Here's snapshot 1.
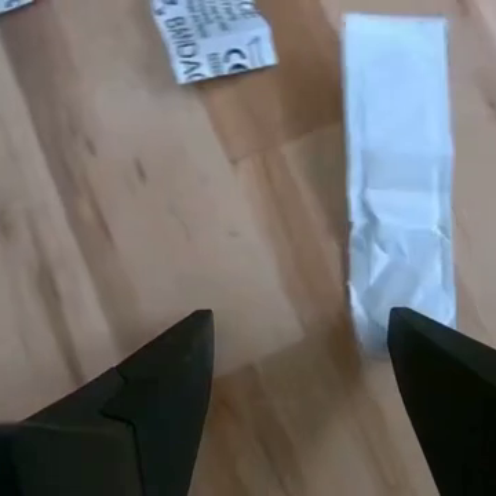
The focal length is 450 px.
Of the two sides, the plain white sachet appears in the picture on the right.
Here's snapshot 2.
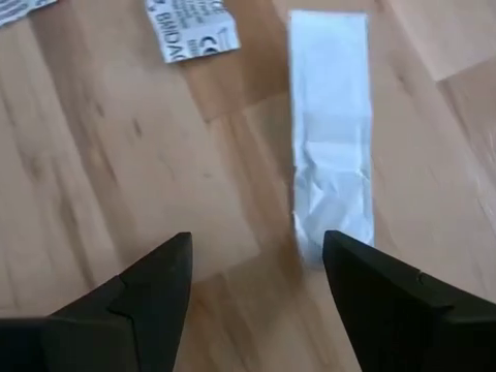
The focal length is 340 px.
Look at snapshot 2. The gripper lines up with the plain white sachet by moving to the right.
